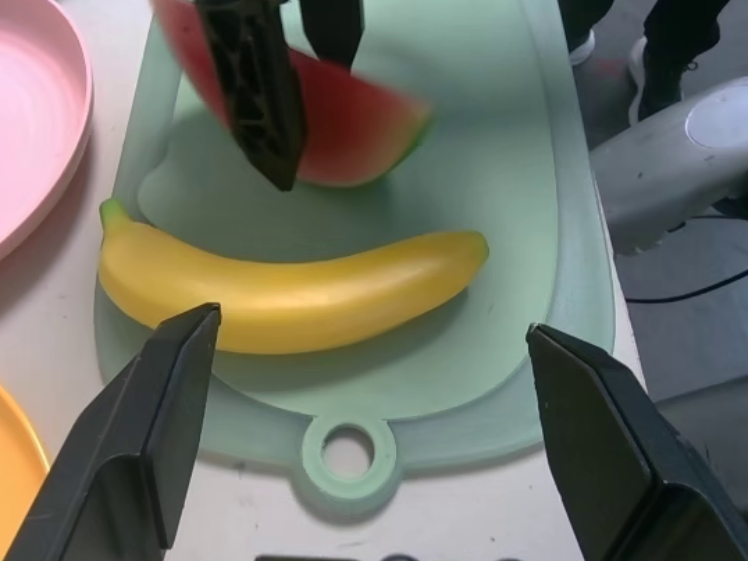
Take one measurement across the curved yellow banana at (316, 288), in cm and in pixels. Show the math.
Physical size: about 12.4 cm
Edges: (99, 269), (448, 300)
Size in the image = sqrt((448 - 99)^2 + (300 - 269)^2) = 350 px
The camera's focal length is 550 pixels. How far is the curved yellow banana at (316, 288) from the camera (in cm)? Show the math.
Depth = focal length * physical size / size in the image = 550 * 12.4 / 350 = 19.5 cm
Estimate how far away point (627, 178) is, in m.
0.47
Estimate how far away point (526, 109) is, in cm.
24.3
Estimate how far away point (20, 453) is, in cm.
18.5
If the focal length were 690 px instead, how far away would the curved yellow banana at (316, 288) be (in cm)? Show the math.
Depth = focal length * physical size / size in the image = 690 * 12.4 / 350 = 24.4 cm
